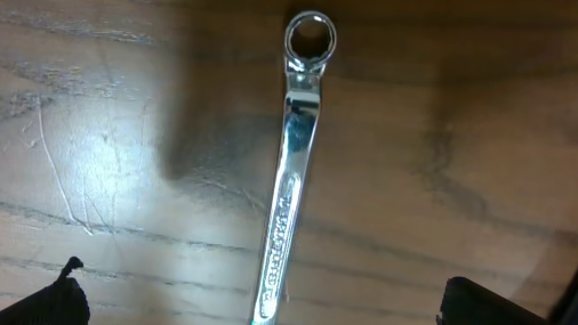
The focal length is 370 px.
From the viewpoint of this photo, the wrench at (287,186) is 12.0 cm away.
In camera coordinates, pixel (473,83) has a depth of 12.6 cm.
Between pixel (113,268) and pixel (272,32), the nearer to the camera turns out to be pixel (272,32).
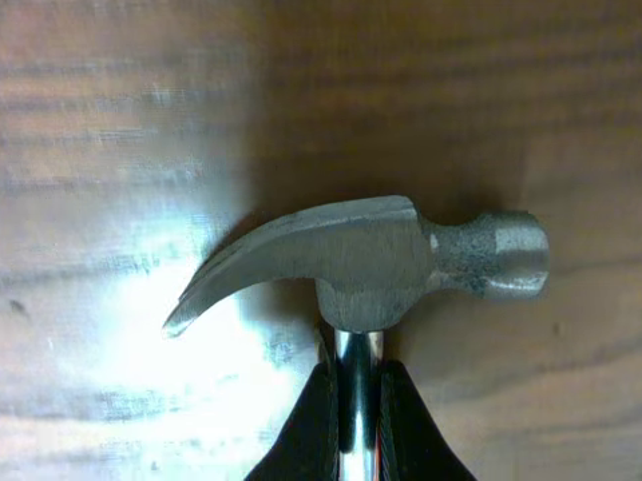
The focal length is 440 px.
From the viewpoint of this photo, pixel (106,40) is 7.4 cm away.
In camera coordinates, pixel (187,136) has a depth of 7.9 cm.
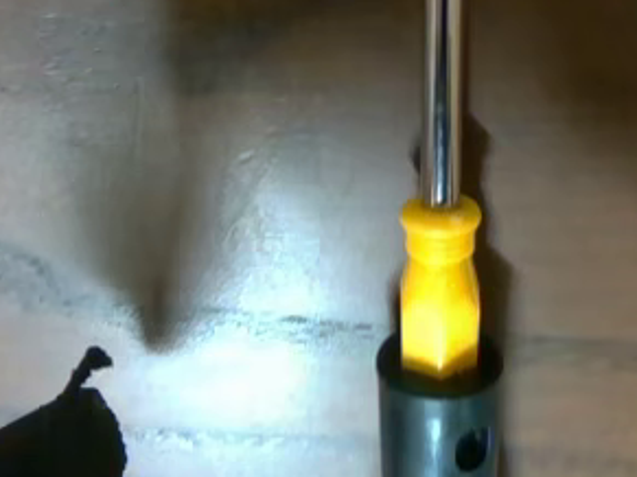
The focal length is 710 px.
From the viewpoint of this photo, pixel (368,425) is 12.0 cm away.
In camera coordinates, pixel (351,114) has a depth of 9.4 cm.
